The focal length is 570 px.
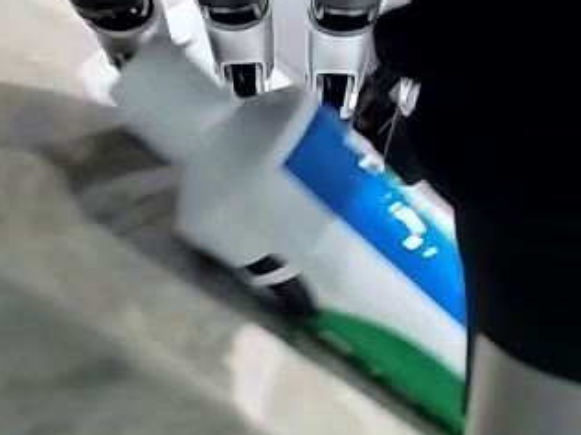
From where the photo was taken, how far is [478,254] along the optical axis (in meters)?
0.068

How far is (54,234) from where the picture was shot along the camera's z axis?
4.23 inches

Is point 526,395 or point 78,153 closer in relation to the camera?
point 526,395

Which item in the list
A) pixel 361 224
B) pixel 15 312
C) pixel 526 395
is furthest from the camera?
pixel 361 224

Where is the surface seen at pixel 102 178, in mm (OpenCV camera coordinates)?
(-40, -8, 123)

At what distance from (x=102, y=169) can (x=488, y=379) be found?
88 mm

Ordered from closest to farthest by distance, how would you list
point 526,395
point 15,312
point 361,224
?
point 526,395 → point 15,312 → point 361,224

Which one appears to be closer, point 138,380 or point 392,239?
point 138,380

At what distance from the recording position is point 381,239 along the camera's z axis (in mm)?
144

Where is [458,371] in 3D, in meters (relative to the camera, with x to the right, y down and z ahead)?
(0.045, 0.042, 0.153)

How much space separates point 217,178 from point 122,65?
0.102 ft

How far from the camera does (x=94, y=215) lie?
0.115 meters

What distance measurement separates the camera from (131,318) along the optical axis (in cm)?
11.0

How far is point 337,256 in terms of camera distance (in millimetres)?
143

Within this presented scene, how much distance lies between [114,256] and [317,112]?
54mm

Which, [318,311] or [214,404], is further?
[318,311]

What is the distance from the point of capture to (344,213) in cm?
14.1

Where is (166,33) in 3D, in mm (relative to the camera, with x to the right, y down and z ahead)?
(-27, -40, 127)

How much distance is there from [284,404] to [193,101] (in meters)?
0.070

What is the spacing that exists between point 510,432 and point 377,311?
6.5cm

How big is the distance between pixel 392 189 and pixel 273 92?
4.0 centimetres

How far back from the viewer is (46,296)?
0.108m

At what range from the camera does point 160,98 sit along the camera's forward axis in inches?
4.82
